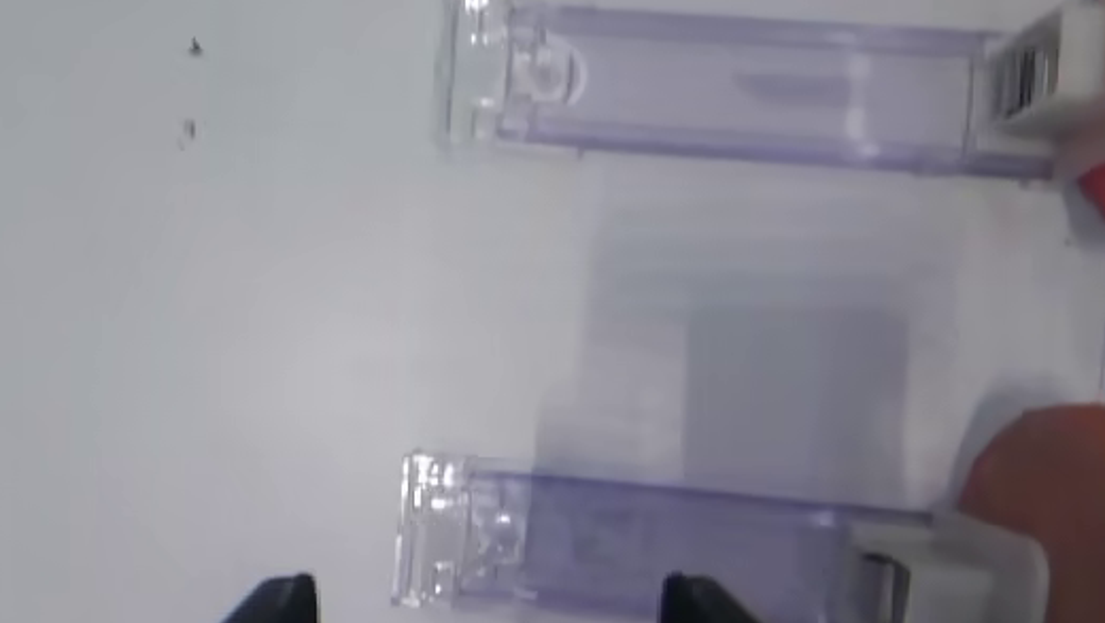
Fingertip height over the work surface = 5 in.
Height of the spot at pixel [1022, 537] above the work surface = 2 in.
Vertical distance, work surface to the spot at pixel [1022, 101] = 1 in.
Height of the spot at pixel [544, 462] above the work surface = 0 in.
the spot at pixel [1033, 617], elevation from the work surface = 2 in.
